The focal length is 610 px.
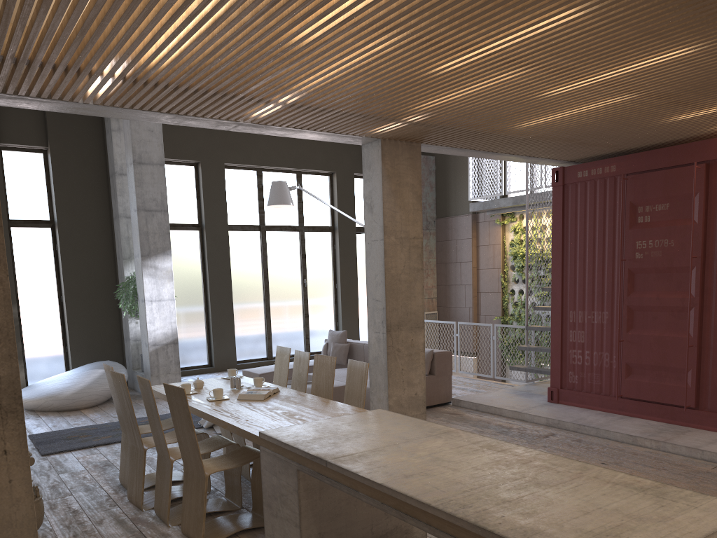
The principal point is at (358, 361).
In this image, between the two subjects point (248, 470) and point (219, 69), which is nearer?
point (219, 69)

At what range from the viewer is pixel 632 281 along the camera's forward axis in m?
7.24

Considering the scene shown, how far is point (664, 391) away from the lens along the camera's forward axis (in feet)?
23.1

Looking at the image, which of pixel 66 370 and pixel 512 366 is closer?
pixel 512 366

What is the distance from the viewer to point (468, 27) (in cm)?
341

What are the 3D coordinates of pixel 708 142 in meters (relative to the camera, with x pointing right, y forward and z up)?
(3.64, 6.38, 2.27)

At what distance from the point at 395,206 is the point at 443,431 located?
3.14m

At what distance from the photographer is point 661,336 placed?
7.01 m

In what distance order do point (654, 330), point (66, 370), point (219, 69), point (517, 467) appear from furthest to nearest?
1. point (66, 370)
2. point (654, 330)
3. point (219, 69)
4. point (517, 467)

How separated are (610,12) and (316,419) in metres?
3.09

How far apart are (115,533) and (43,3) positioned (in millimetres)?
3572

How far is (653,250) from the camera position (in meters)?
6.97

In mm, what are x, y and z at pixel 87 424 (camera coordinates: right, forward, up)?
(-3736, 8477, -874)

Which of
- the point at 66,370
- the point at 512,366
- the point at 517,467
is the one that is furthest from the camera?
the point at 66,370

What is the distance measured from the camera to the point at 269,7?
10.0 ft

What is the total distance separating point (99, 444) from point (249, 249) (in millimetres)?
6863

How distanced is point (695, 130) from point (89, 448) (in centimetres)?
750

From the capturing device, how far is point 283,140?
13.2 metres

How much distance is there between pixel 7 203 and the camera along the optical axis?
10411 millimetres

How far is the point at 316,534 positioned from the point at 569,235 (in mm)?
5745

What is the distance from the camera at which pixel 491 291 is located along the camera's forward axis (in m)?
13.2

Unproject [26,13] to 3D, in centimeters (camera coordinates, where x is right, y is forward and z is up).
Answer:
(-164, 304, 172)

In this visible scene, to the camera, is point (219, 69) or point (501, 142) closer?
point (219, 69)
